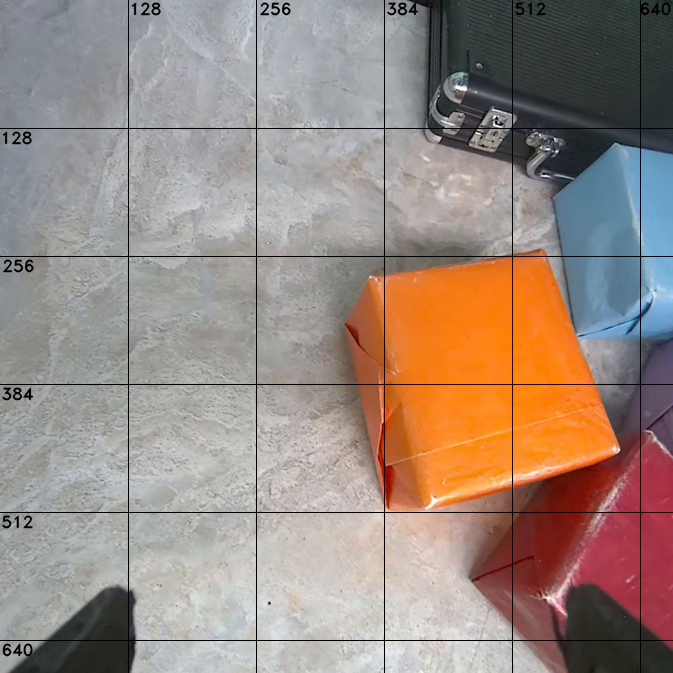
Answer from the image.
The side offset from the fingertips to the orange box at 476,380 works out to 3.0 inches to the right.
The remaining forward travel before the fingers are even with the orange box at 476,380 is 6.5 inches.
